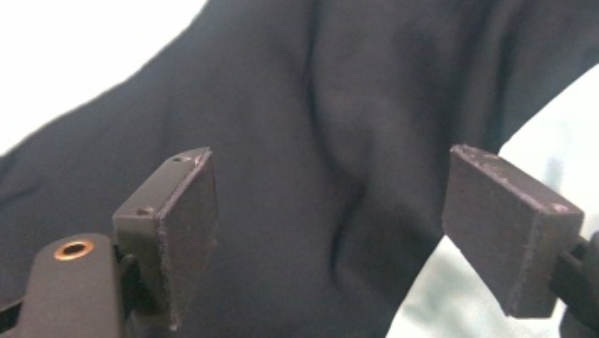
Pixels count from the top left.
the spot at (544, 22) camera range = 13.7 centimeters
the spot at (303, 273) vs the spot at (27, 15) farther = the spot at (27, 15)
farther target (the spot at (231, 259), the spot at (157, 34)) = the spot at (157, 34)
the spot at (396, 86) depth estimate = 15.2 centimeters
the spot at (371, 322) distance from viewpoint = 12.0 centimeters
